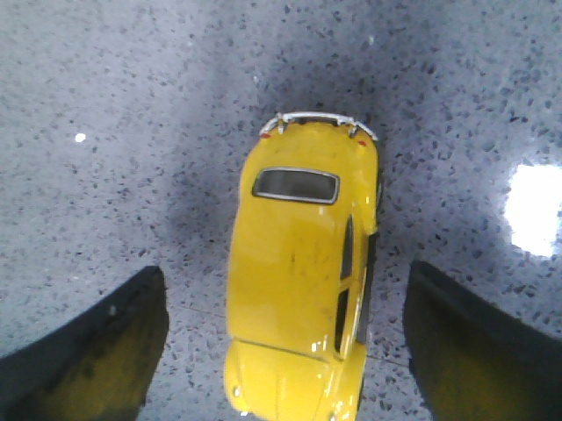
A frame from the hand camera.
> If the hand keeps moving straight where it points, how far until the fingertips are level with the yellow beetle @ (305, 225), in mm? Number only.
14
> Where is the yellow beetle vertically relative to where my hand is pointing, in the wrist camera image, in mm?
up 20
> Where is the yellow beetle left-right relative to the gripper fingers, and how far, in mm?
right 7
